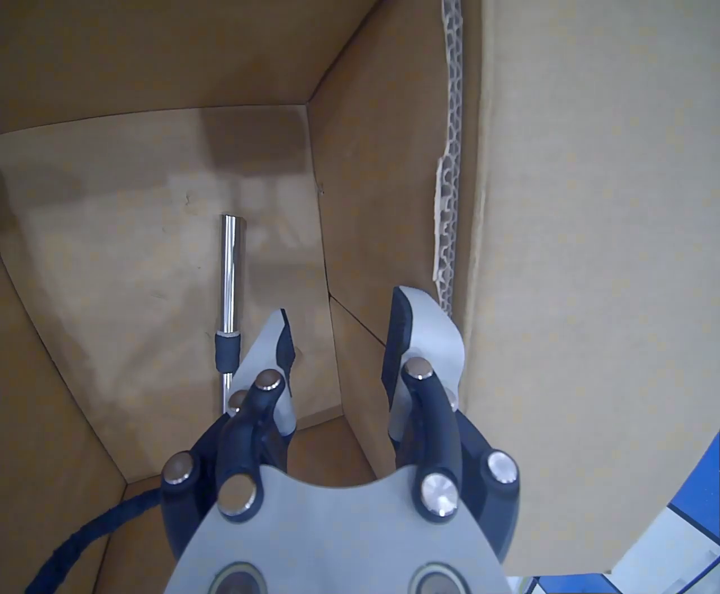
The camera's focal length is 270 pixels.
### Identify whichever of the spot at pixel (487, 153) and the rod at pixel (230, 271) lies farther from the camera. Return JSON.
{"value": "rod at pixel (230, 271)"}

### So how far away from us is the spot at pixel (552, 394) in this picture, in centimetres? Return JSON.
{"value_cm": 11.8}

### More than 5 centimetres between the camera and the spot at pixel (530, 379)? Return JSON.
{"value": true}

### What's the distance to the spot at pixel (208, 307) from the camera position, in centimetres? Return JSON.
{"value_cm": 22.7}

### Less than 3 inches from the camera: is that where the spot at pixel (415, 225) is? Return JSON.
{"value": false}

